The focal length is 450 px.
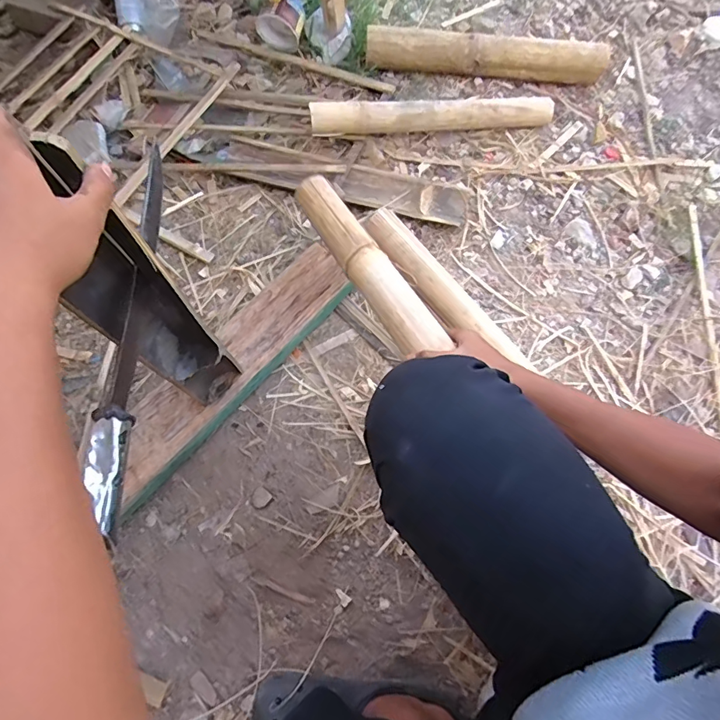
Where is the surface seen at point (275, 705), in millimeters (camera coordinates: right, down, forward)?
(-112, 456, 592)

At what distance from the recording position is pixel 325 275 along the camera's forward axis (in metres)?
0.840

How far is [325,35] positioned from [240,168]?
37.5 cm

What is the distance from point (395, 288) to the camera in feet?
2.046

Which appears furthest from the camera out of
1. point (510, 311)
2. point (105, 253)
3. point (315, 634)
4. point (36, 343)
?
point (510, 311)

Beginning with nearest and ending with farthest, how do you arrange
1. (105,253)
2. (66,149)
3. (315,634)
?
1. (66,149)
2. (105,253)
3. (315,634)

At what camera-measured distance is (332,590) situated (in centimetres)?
69.9

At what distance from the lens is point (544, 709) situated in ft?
1.121

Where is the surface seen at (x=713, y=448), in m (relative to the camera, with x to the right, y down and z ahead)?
(0.318, 0.080, 0.404)

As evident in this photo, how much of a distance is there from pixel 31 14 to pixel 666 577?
67.49 inches

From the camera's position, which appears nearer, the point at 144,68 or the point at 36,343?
the point at 36,343

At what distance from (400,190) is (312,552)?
72.1 cm

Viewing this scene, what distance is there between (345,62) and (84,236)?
3.224ft

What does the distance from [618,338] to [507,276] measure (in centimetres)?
23.3

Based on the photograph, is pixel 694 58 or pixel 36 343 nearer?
pixel 36 343

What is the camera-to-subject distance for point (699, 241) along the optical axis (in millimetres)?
890

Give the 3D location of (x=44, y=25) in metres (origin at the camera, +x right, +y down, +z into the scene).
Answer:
(-0.734, -0.779, 1.044)

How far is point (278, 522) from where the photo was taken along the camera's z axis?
2.380ft

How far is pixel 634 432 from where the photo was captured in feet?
1.430

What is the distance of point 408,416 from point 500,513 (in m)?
0.091

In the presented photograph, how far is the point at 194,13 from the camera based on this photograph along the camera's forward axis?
1107mm

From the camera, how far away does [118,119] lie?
3.304ft
